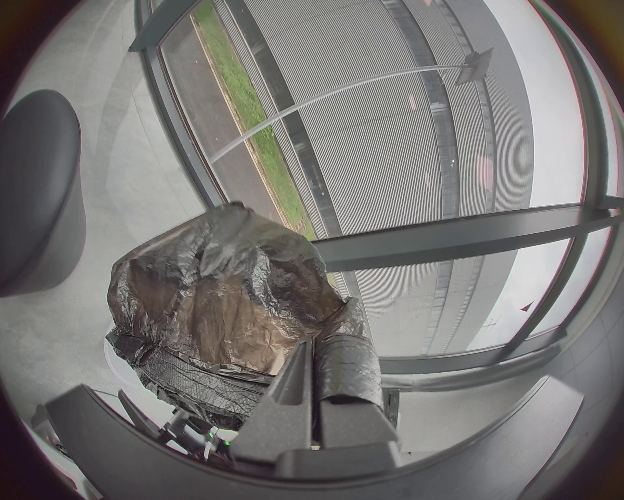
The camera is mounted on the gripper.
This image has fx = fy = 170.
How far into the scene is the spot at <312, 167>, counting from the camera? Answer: 61.0 centimeters.
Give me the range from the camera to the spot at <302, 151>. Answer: 58.0 centimeters.
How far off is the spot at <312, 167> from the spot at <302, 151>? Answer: 7.4 centimeters.
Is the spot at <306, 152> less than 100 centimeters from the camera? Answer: Yes.
